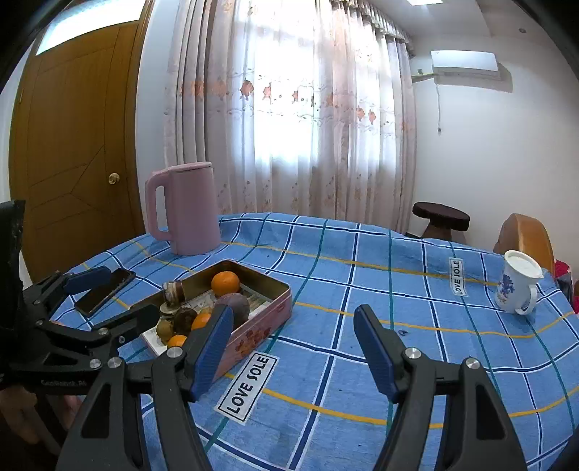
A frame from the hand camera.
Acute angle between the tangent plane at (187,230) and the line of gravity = 5°
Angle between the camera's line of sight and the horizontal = 21°
